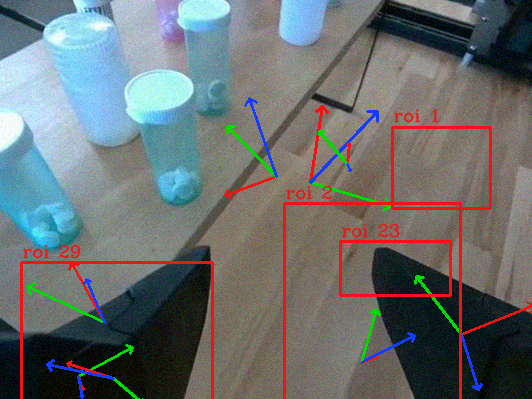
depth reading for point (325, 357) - 11.0 inches
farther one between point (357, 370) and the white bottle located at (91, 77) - Point (357, 370)
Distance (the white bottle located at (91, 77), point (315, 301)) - 9.4 inches
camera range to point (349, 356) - 11.1 inches
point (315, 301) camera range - 12.1 inches
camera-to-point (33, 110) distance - 8.6 inches
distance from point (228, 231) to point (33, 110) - 7.4 inches
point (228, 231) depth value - 13.7 inches
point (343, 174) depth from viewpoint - 15.7 inches
